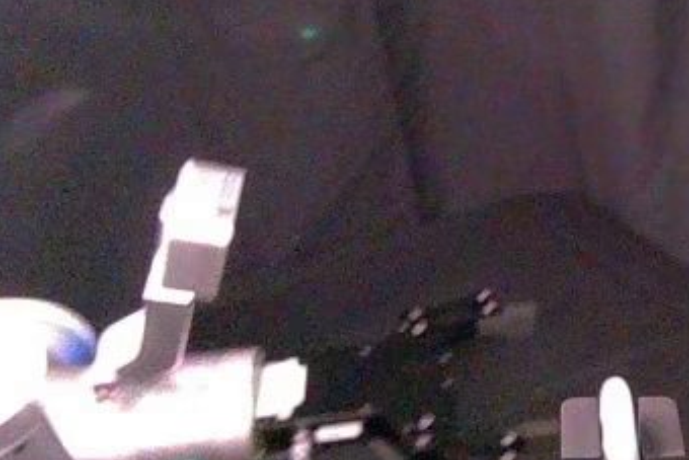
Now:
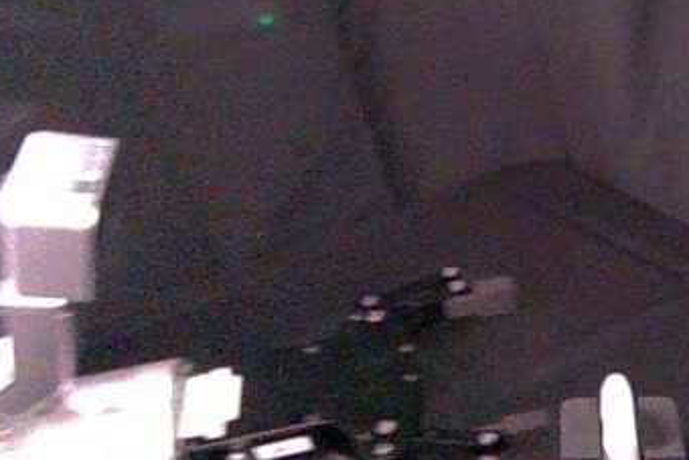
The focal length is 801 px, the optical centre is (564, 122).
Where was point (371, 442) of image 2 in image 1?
[415, 434]
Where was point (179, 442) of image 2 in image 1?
[255, 419]
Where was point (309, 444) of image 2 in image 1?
[359, 431]
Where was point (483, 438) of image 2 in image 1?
[505, 439]
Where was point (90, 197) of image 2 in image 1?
[229, 220]
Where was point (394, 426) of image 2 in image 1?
[432, 422]
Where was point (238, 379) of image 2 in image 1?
[303, 370]
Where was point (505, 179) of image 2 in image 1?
[523, 206]
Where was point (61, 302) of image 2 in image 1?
[190, 300]
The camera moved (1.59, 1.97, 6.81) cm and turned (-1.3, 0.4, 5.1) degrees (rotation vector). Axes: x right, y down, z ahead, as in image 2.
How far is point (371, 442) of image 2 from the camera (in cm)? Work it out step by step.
Same point in image 1: (415, 434)
Lens distortion: small
Corrected for the turn = (415, 434) rotated by (1.3, -0.4, -5.1) degrees = (438, 426)
Parallax in x = 438 − 371 = 67 px
Pixels from centre = 438 − 564 = -126 px
Depth = (focal length × move right − pixels from centre × move ahead) ÷ parallax = (801 × 1.59 − (-126) × 6.81) ÷ 67 = (1273.59 − (-858.06)) ÷ 67 = 2131.65 ÷ 67 = 31.8 cm
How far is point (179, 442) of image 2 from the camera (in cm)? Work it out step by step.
Same point in image 1: (255, 419)
Lens distortion: small
Corrected for the turn = (255, 419) rotated by (1.3, -0.4, -5.1) degrees = (278, 426)
Parallax in x = 278 − 179 = 99 px
Pixels from centre = 278 − 564 = -286 px
Depth = (focal length × move right − pixels from centre × move ahead) ÷ parallax = (801 × 1.59 − (-286) × 6.81) ÷ 99 = (1273.59 − (-1947.66)) ÷ 99 = 3221.25 ÷ 99 = 32.5 cm
